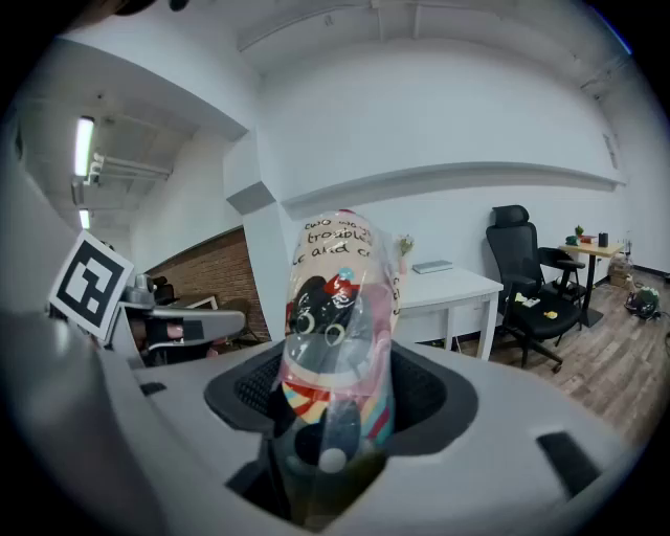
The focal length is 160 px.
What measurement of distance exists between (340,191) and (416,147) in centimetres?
67.5

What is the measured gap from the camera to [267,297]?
4.482 feet

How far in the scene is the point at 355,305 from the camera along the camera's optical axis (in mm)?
88

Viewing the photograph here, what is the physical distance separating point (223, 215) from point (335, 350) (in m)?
1.92

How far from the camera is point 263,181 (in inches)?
41.57

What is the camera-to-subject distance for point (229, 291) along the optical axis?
1.78m

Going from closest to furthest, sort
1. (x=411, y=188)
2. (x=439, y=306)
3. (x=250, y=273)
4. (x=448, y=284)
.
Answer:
1. (x=439, y=306)
2. (x=448, y=284)
3. (x=411, y=188)
4. (x=250, y=273)

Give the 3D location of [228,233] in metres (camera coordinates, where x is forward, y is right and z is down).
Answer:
(1.630, -1.250, -0.372)

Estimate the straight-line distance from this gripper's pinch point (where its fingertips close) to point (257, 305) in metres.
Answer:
1.84

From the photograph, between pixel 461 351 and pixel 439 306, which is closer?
pixel 439 306

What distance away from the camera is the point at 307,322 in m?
0.08

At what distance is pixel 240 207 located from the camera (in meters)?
1.26

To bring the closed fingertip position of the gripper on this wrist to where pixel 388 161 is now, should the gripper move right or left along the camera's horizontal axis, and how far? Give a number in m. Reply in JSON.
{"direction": "right", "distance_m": 0.388}

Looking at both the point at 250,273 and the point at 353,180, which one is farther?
the point at 250,273

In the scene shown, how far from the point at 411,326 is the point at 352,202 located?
1.15m

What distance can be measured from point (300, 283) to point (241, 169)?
1.48m

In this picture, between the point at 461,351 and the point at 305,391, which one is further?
the point at 461,351

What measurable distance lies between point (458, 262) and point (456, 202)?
47.7cm

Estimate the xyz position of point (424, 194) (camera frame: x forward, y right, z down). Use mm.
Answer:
(1080, 698, -560)

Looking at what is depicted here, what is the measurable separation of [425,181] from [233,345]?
2.82 meters

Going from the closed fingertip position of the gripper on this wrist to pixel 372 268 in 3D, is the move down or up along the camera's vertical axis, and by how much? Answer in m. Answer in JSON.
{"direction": "up", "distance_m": 0.051}

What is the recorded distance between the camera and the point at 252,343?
1771 millimetres

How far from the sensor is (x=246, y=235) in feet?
4.39

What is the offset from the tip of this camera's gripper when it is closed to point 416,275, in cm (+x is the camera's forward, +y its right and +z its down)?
(88.9, 55.2, 1.6)

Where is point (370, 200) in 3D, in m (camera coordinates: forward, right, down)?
(1.199, 0.279, -0.524)

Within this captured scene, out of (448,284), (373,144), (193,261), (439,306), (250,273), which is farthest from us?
(193,261)

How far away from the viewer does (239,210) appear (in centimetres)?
128.7
